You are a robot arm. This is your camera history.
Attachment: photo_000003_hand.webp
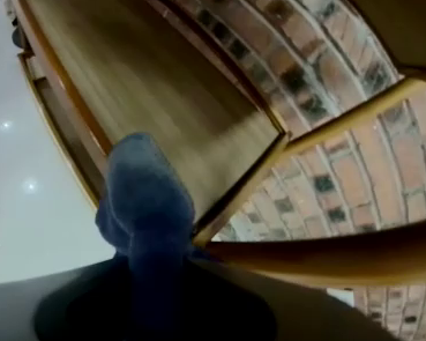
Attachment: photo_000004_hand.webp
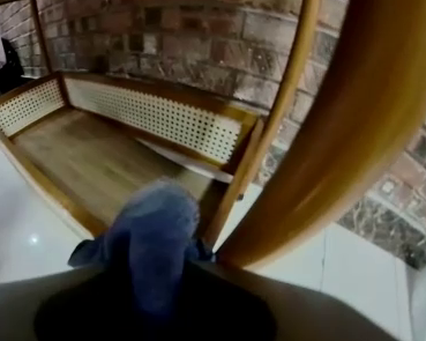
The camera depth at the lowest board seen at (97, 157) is 14.4 in.
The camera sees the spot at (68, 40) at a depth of 15.3 in.
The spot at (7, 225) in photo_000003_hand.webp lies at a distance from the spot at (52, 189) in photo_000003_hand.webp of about 8.2 in.
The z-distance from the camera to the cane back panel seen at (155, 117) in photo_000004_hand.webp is 15.9 in.
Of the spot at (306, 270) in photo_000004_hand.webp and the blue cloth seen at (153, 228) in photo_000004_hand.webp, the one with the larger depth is the spot at (306, 270) in photo_000004_hand.webp.
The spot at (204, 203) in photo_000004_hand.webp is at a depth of 14.7 in.
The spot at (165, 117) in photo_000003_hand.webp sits 7.3 in from the camera.
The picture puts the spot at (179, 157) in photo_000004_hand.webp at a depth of 17.4 in.
